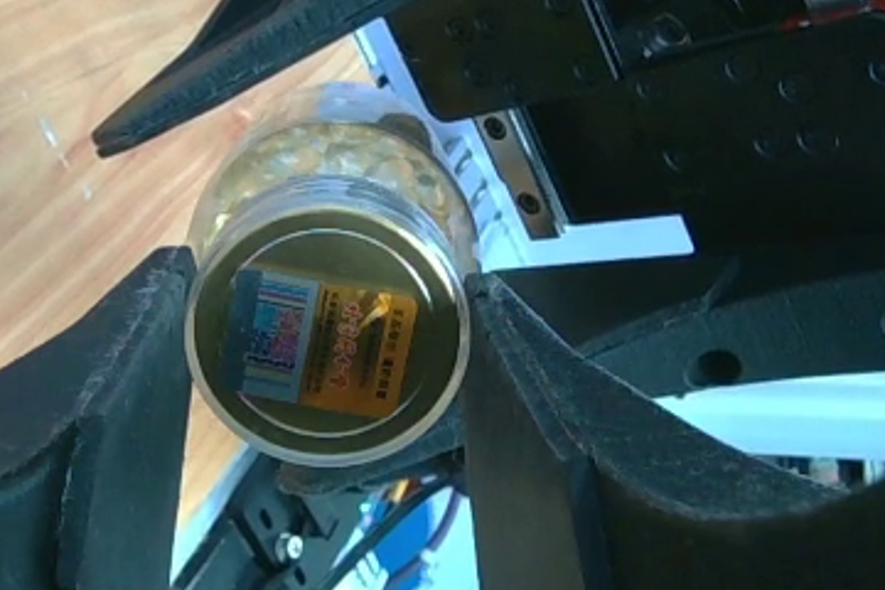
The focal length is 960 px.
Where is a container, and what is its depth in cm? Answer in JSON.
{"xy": [333, 239], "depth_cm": 12.8}
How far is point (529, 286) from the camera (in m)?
0.197
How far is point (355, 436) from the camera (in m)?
0.133
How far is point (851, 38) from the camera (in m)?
0.154
